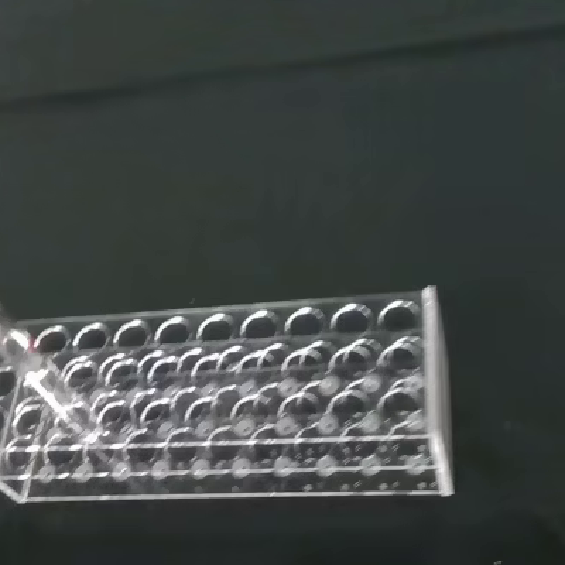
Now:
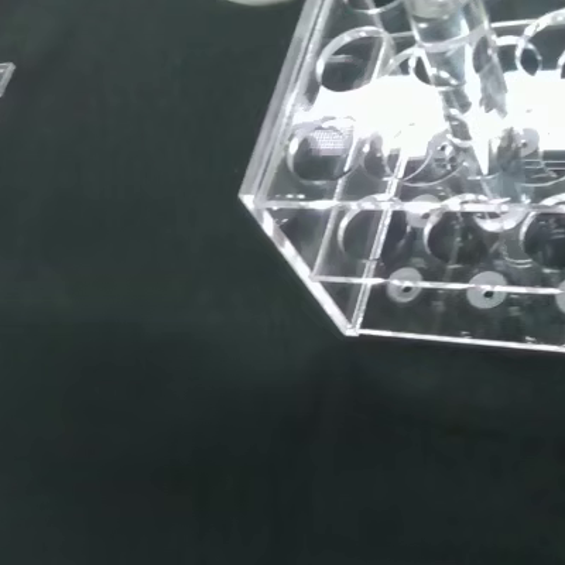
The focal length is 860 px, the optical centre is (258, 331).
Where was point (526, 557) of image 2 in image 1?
out of view
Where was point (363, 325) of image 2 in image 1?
[28, 496]
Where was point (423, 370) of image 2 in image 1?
[55, 518]
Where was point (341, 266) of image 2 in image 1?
[8, 470]
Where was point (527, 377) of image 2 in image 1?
[101, 515]
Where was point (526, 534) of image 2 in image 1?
out of view
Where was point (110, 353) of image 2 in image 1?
out of view
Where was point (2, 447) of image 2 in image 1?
out of view
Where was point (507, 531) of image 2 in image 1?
out of view
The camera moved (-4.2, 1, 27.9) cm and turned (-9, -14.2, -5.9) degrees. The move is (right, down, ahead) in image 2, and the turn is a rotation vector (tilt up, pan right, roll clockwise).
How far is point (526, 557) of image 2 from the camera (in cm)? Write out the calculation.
In image 1: out of view, so can't triangulate
Depth by eye ~ 21.0 cm
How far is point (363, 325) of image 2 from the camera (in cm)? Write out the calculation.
In image 1: (28, 496)
Lens distortion: small
With the camera's turn undone = (28, 496) rotated by (9, 14.2, 5.9) degrees = (240, 343)
Shift in x = 240 - 363 = -123 px
Pixels from centre = 240 - 258 = -18 px
Depth = (focal length * move right - pixels from centre * move ahead) / shift = (860 * (-4.2) - (-18) * 27.9) / (-123) = (-3612 - (-502.2)) / (-123) = -3109.8 / (-123) = 25.3 cm
